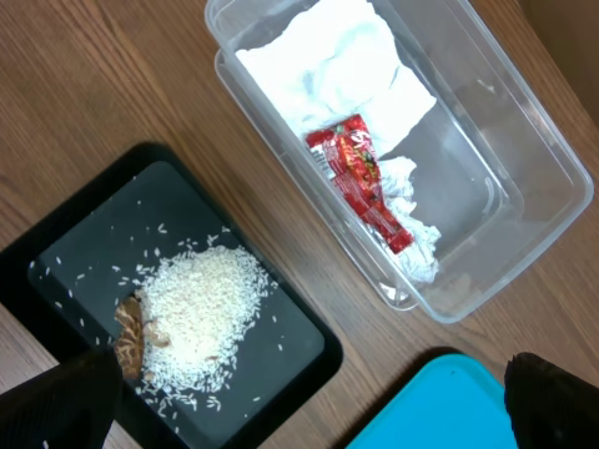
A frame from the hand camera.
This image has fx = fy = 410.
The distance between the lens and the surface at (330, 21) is 15.9 in.
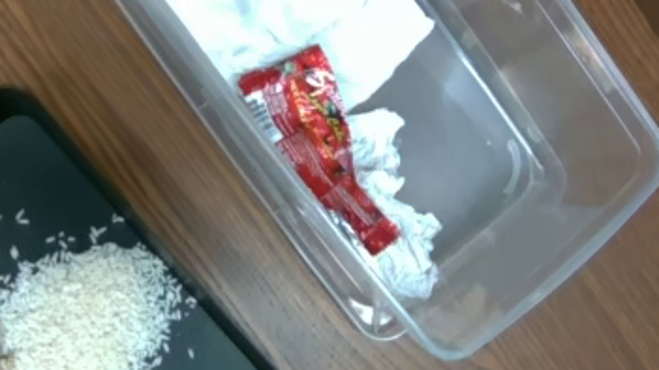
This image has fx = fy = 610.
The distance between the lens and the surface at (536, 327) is 18.1 in.
